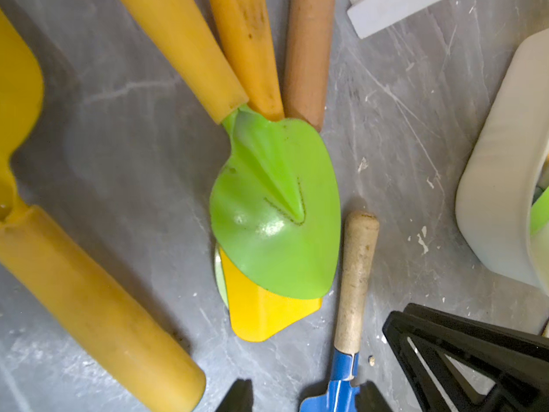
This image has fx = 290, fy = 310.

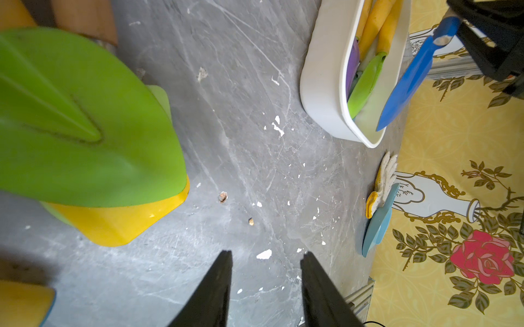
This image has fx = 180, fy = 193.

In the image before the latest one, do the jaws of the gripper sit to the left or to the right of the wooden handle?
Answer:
left
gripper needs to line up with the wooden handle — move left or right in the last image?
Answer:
left
